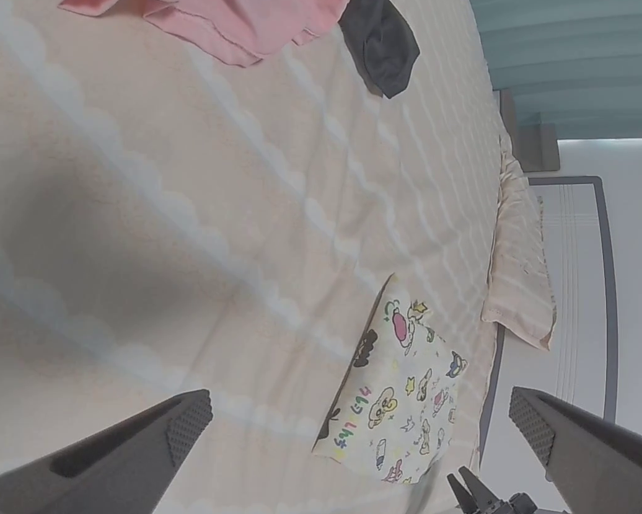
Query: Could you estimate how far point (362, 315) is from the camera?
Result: 32.1 centimeters.
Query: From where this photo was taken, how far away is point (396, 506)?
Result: 42.7 centimeters.
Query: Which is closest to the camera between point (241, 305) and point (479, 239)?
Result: Point (241, 305).
